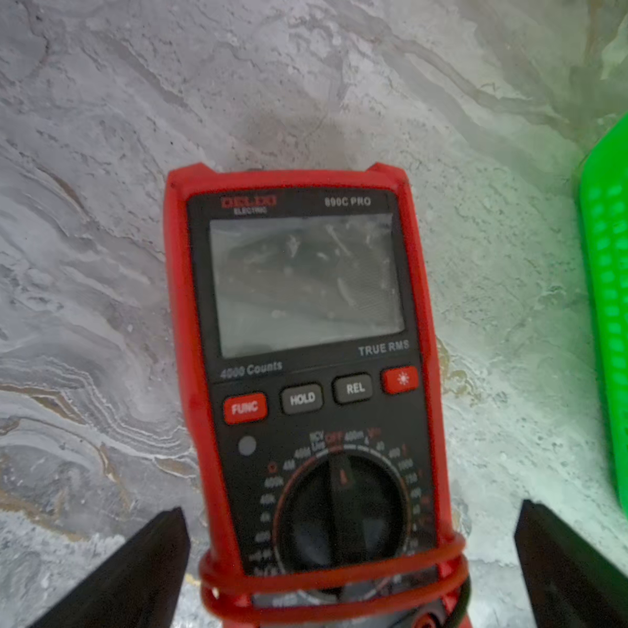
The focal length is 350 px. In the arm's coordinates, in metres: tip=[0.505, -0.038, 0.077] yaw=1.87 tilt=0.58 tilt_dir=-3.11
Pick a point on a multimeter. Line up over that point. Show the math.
Multimeter: at (306, 343)
Going straight down, the gripper lands at: (352, 520)
Error right in the picture: about -0.012 m
Error up in the picture: about 0.045 m
Picture right, in the arm's axes = (cos(yaw), sin(yaw)) = (cos(1.87), sin(1.87)) = (-0.295, 0.956)
Picture up, in the arm's axes = (-sin(yaw), cos(yaw)) = (-0.956, -0.295)
Move = error right * picture right + error up * picture up = -0.012 * (-0.295, 0.956) + 0.045 * (-0.956, -0.295) = (-0.039, -0.025) m
Target = tip + move = (0.505, -0.038) + (-0.039, -0.025) = (0.466, -0.063) m
Length of the move = sqrt((-0.039)^2 + (-0.025)^2) = 0.046 m
Lined up before moving (within 0.02 m)? 0.046 >= 0.02, so no
